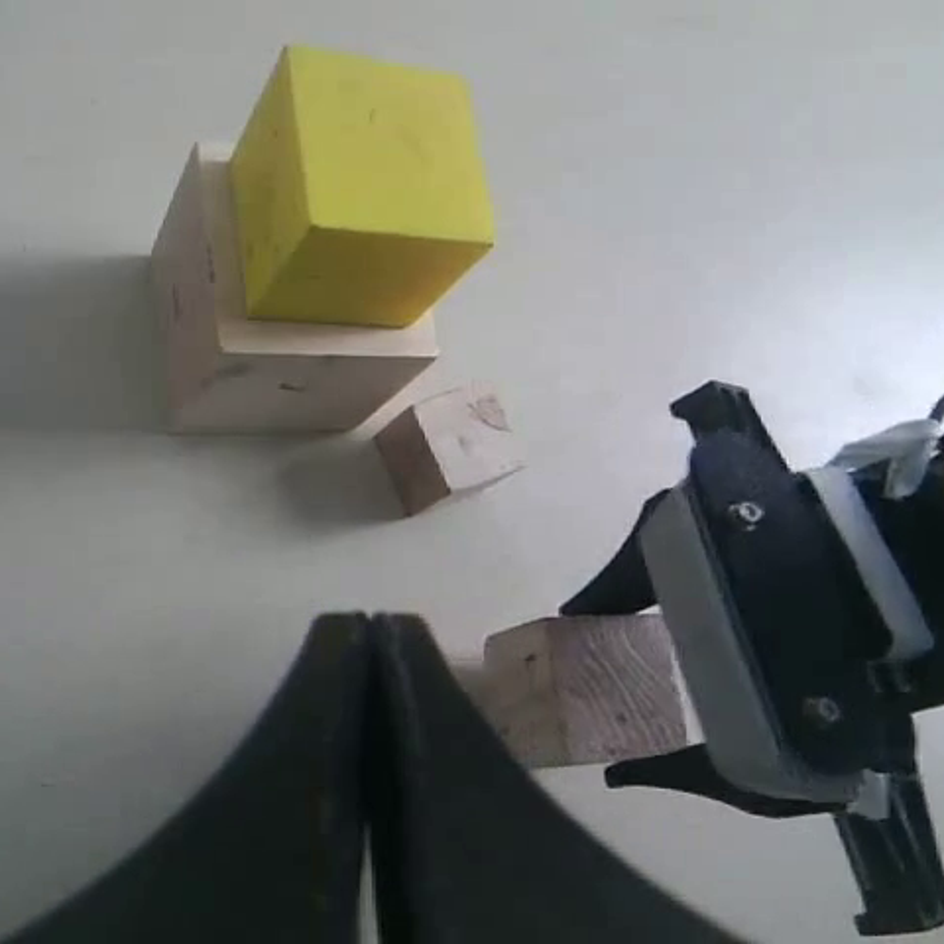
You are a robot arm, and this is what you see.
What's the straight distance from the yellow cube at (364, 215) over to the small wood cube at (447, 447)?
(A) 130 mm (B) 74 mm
A
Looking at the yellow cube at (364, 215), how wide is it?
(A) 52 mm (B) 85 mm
B
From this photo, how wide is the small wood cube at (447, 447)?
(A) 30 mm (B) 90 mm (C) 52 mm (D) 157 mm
C
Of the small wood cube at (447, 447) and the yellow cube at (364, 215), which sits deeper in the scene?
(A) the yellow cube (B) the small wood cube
B
